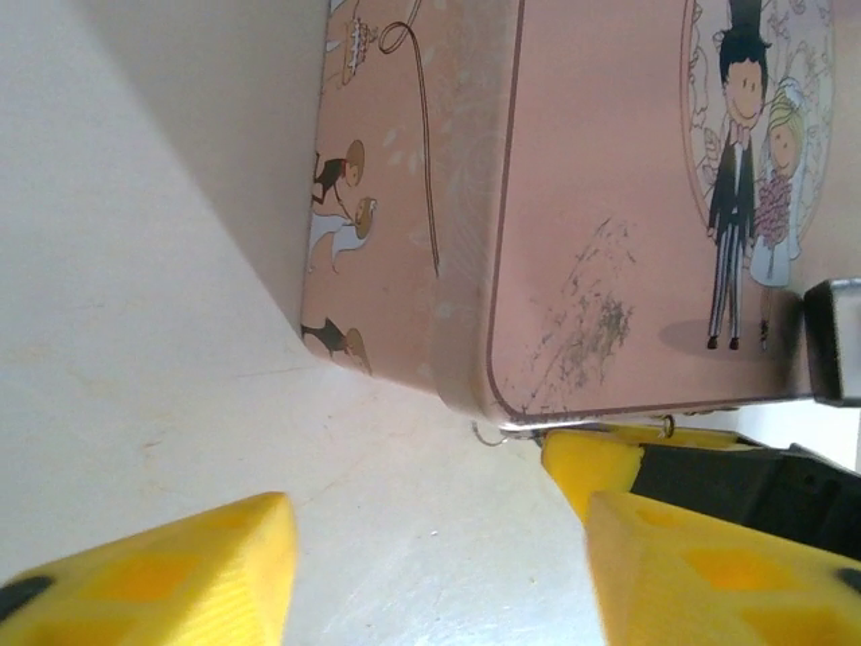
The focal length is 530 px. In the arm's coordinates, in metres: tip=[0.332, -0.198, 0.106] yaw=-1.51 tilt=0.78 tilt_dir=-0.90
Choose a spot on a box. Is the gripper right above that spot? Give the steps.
Box: pixel (581, 205)
Spot straight below the gripper: (264, 424)
Offset right in the image ≈ 0.040 m
Offset up in the image ≈ 0.058 m
Image right, in the arm's axes = (cos(yaw), sin(yaw)) = (cos(-1.51), sin(-1.51)) = (0.061, -0.998)
Image up, in the arm's axes = (-sin(yaw), cos(yaw)) = (0.998, 0.061)
Move = offset right × image right + offset up × image up = 0.040 × (0.061, -0.998) + 0.058 × (0.998, 0.061) = (0.060, -0.036) m
Target = tip + move = (0.332, -0.198) + (0.060, -0.036) = (0.392, -0.234) m
Distance to move = √(0.060² + (-0.036)²) = 0.070 m
Lined up (within 0.02 m)? 0.070 ≥ 0.02, so no
